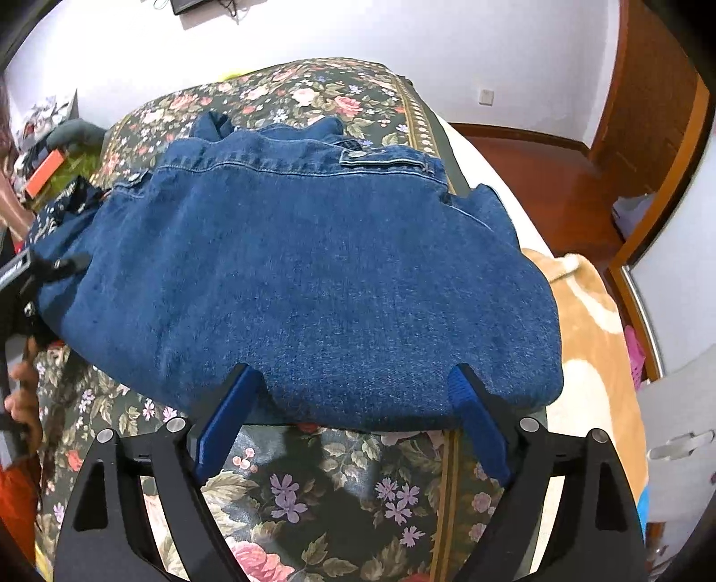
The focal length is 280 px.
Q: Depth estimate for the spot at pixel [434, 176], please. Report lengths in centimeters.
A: 20.3 cm
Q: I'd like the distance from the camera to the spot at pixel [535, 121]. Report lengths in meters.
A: 1.097 m
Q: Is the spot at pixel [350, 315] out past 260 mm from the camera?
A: no
